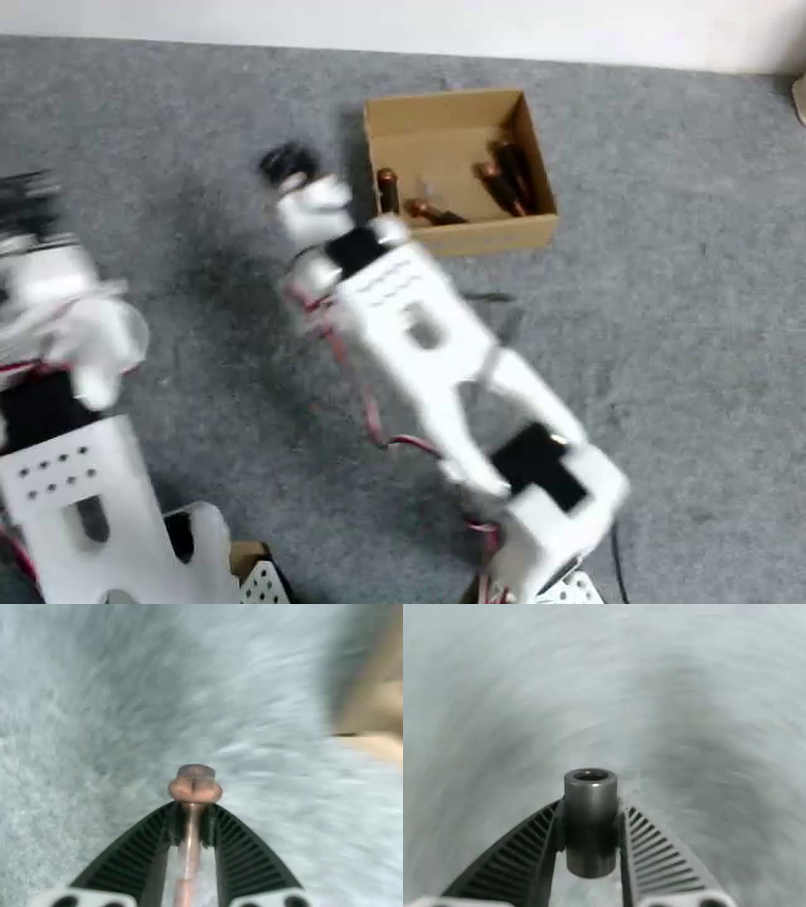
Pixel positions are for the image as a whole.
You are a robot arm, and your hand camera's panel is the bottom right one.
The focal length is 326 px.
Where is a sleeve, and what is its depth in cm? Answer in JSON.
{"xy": [590, 832], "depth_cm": 12.1}
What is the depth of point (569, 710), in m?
0.30
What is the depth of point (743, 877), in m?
0.23
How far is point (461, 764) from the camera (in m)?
0.30
